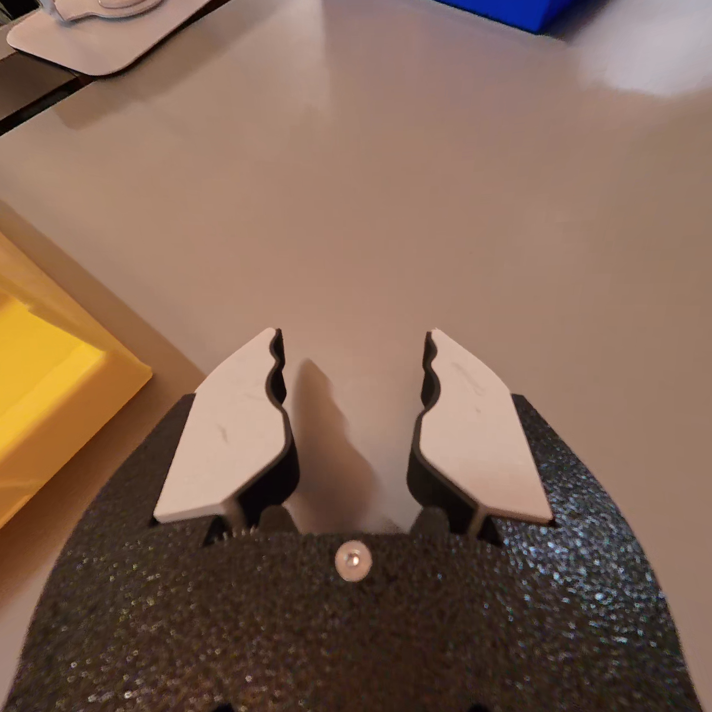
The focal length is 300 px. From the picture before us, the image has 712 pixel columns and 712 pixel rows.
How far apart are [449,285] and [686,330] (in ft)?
0.41

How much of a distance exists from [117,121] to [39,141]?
0.215 ft

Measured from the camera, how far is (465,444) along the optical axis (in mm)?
74

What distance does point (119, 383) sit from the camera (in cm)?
13.7

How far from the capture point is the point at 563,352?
16.0 cm

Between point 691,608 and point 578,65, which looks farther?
point 578,65

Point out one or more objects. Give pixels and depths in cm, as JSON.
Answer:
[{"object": "bare grey table", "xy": [385, 211], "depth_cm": 20.1}, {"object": "yellow bin", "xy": [46, 385], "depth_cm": 11.6}]

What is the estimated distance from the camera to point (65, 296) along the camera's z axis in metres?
0.17

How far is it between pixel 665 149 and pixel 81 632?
34.8 centimetres

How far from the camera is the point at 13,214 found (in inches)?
8.76

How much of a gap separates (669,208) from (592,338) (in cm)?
10.9

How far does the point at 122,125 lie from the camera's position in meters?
0.25

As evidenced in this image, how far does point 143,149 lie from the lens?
0.784 ft

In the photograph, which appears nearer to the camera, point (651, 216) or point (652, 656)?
point (652, 656)

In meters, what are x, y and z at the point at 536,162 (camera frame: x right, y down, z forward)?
(0.125, -0.134, 0.207)

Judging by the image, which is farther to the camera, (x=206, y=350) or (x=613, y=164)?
(x=613, y=164)

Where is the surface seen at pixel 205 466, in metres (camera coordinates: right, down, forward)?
(-0.034, 0.025, 0.068)

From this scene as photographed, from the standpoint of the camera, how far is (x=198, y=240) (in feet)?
0.67
